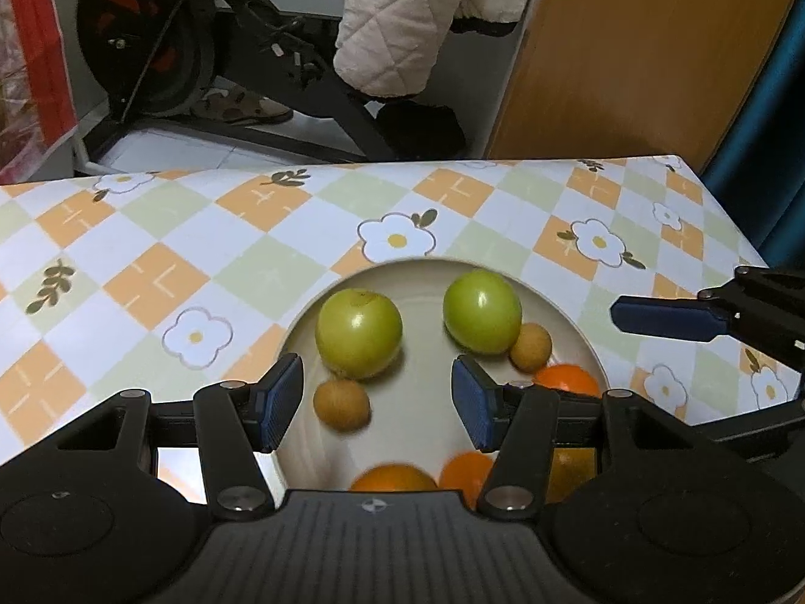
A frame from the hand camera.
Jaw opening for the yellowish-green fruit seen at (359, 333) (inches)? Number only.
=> 1.8
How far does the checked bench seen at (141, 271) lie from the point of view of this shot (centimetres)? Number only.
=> 28.6
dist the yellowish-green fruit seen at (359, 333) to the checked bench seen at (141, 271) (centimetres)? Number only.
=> 16.6
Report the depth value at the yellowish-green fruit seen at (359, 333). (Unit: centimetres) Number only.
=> 22.8
